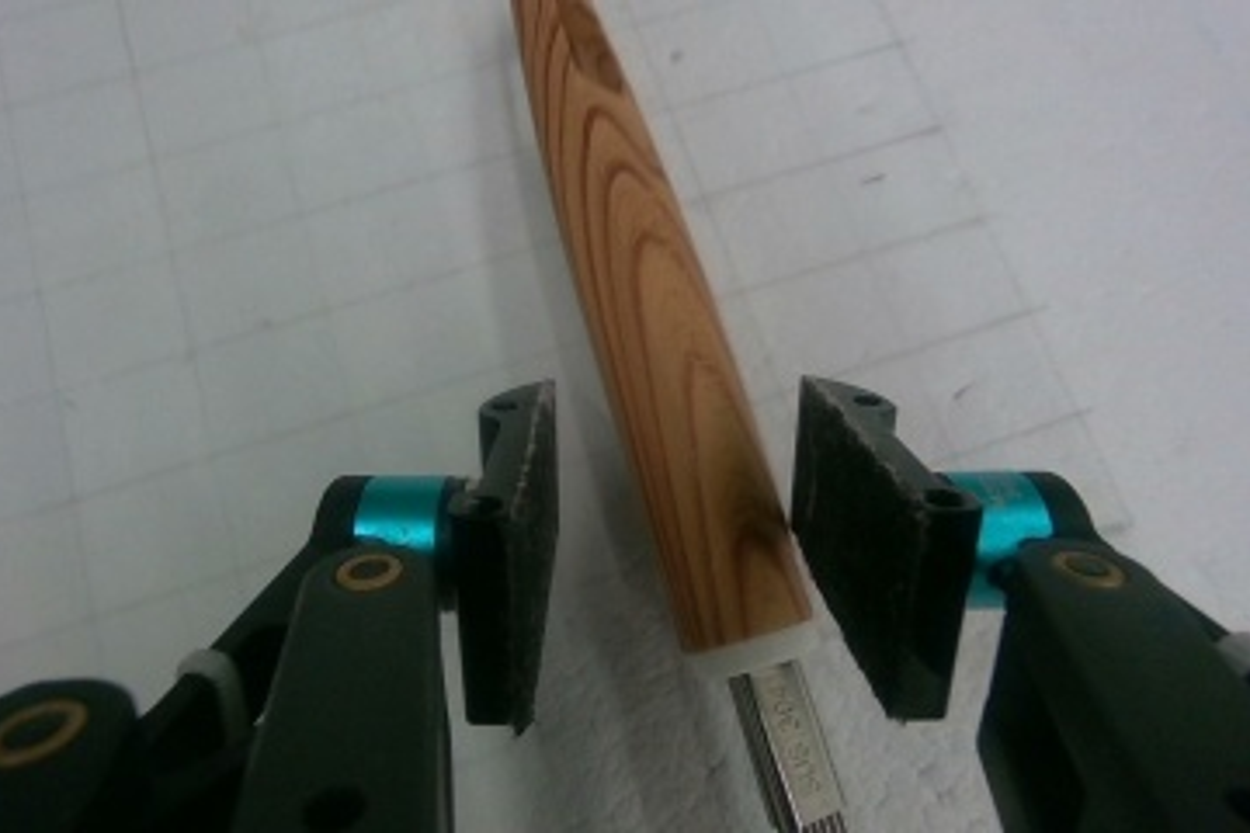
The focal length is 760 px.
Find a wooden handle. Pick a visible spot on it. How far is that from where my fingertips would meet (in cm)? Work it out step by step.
Where the fingertips would meet: pixel (661, 471), depth ≈ 11.2 cm
Wooden handle: pixel (675, 390), depth ≈ 9.0 cm
Forward = object depth − fingertip depth = 9.0 − 11.2 = -2.2 cm
Right of the fingertips ≈ 0.0 cm
Down from the fingertips ≈ -1.1 cm
Straight-line distance = √(forward² + right² + down²) = √((-2.2)² + 0.0² + (-1.1)²) = 2.5 cm
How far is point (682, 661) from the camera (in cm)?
11.8
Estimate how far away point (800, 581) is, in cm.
9.1
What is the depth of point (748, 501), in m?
0.090
